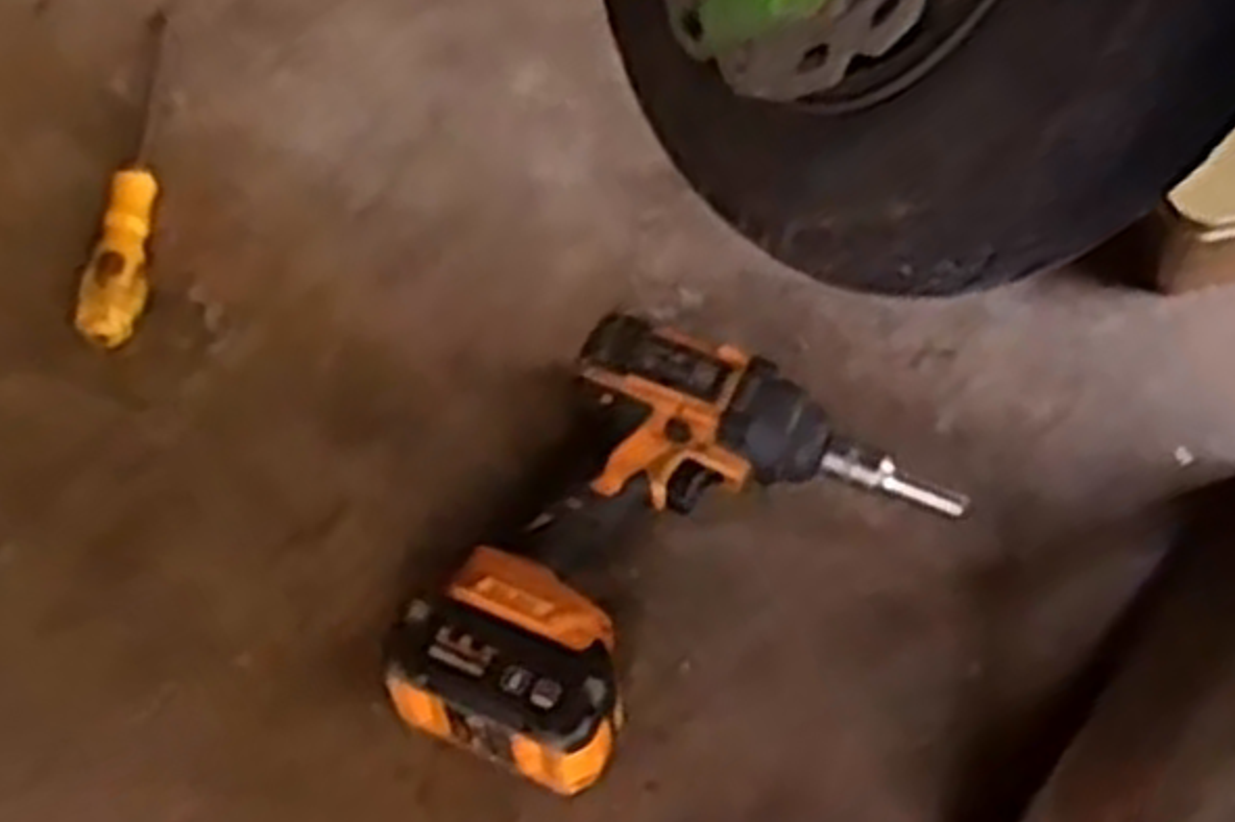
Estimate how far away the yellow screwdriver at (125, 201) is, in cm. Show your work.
Edge pixels: (168, 14), (80, 337)
Actual size across the line of sight ≈ 19.8 cm
Size in pixels = √((168 - 80)² + (337 - 14)²) = 335 px
Focal length ≈ 1570 px
Distance = focal length · actual size / size in pixels = 1570 · 19.8 / 335 = 92.8 cm
